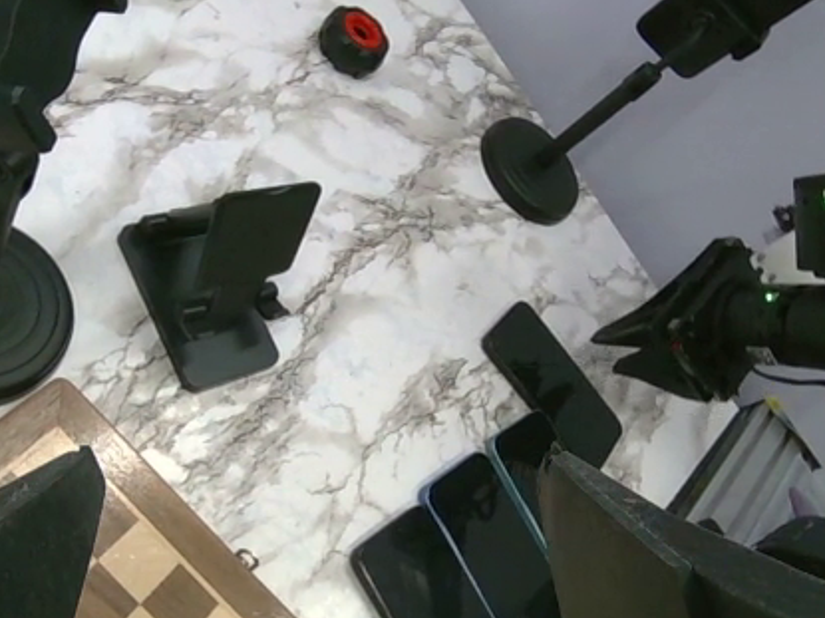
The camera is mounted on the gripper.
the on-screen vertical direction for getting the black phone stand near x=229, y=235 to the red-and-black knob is up
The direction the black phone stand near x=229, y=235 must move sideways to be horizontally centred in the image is right.
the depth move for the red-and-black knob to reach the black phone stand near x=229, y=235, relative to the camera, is closer
